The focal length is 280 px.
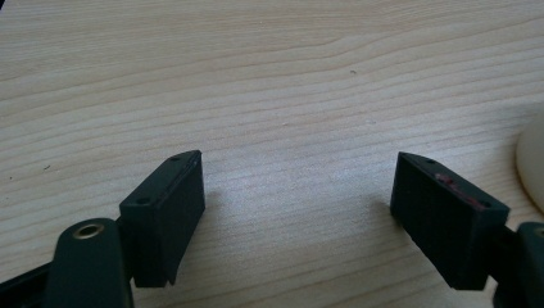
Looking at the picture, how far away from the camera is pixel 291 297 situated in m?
0.090

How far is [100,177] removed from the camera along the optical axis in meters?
0.110

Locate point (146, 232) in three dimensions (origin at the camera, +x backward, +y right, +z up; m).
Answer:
(-0.062, -0.028, -0.018)

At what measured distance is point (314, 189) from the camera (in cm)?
10.9

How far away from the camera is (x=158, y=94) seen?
0.131 m

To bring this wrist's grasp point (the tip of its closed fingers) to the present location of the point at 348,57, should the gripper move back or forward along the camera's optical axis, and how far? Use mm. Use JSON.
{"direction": "forward", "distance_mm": 30}

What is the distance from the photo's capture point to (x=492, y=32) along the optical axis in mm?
154

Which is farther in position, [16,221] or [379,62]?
[379,62]

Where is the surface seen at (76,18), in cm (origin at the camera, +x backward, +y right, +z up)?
(-15.8, -11.2, 7.8)

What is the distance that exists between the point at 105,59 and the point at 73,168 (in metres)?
0.062

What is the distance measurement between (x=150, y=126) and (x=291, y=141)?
0.062 metres

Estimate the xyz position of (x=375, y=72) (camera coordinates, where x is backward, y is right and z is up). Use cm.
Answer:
(-13.9, 5.2, 4.1)

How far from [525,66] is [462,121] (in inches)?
2.20

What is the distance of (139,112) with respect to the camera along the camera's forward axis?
12.6 centimetres

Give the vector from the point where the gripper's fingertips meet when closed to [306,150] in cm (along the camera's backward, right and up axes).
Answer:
(-0.3, 0.5, 0.9)

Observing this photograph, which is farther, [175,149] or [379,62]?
[379,62]

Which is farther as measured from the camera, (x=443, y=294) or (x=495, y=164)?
(x=495, y=164)

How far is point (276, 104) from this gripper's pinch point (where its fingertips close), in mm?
35

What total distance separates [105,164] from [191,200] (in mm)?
56

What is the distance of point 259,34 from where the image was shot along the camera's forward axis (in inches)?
5.99

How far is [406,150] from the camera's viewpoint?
11.7cm

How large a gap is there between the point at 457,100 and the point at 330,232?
91 mm

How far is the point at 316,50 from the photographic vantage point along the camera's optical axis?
0.480ft

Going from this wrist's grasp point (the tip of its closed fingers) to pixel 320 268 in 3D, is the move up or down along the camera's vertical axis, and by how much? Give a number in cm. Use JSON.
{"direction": "down", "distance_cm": 3.2}

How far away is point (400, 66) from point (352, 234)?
0.301 feet

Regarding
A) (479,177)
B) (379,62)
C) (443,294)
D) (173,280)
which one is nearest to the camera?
(173,280)

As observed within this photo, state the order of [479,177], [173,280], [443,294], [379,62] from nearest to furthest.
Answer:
[173,280] → [443,294] → [479,177] → [379,62]
